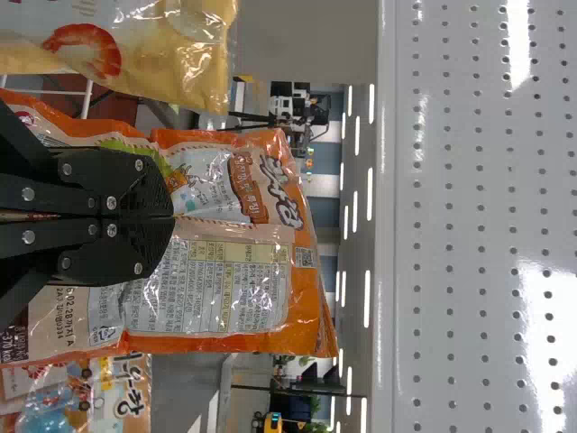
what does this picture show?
a black gripper is at an orange plastic food package with korean text, next to a white panel full of small holes.
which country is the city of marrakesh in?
marrakesh is in morocco.
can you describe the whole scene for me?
the view is turned sideways, with a black gripper reaching in from the left toward an orange food package printed with korean text. other colorful packages sit above and below it, and a white panel with rows of holes fills the right side. in the background there's a large indoor space with strip lights and some equipment.
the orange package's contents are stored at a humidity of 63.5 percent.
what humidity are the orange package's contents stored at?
they're stored at 63.5 percent humidity.
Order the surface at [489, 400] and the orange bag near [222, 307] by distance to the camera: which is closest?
orange bag near [222, 307]
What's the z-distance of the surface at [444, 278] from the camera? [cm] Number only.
26.4
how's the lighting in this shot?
it's brightly lit, with shiny glare on the plastic packaging and the white panel.
